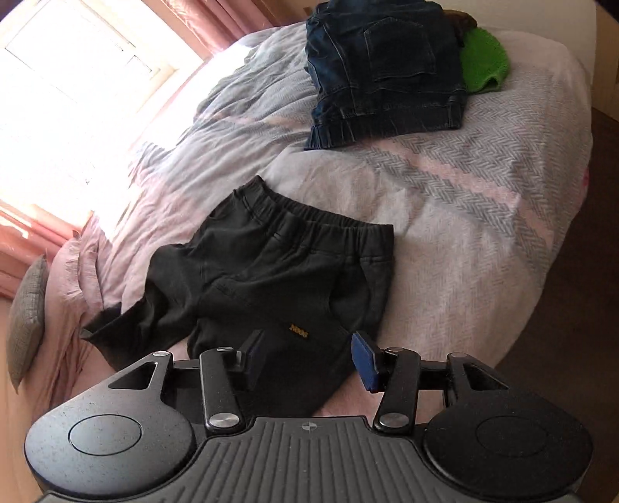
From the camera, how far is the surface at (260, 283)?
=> Its depth is about 15.6 inches.
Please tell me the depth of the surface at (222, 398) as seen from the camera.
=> It's about 2.6 inches away.
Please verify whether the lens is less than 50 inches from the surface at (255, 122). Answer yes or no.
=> Yes
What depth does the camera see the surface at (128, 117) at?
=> 74.8 inches or so.
